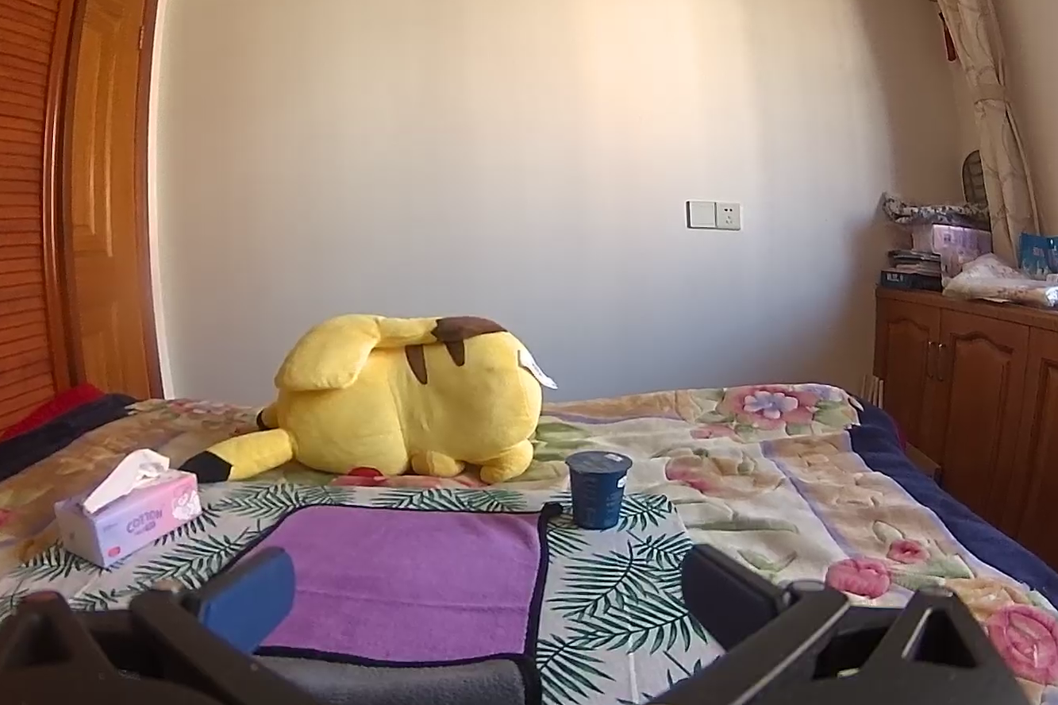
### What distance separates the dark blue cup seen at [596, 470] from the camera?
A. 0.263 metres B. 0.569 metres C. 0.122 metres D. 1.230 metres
B

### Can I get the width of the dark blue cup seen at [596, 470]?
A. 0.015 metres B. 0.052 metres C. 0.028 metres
B

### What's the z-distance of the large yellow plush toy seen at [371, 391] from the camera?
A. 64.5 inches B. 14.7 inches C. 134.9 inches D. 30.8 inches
D

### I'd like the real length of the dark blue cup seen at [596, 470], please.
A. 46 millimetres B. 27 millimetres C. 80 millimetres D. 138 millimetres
C

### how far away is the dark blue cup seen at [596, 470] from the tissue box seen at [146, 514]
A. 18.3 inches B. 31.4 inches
A

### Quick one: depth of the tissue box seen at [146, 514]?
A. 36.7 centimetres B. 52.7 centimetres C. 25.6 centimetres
B

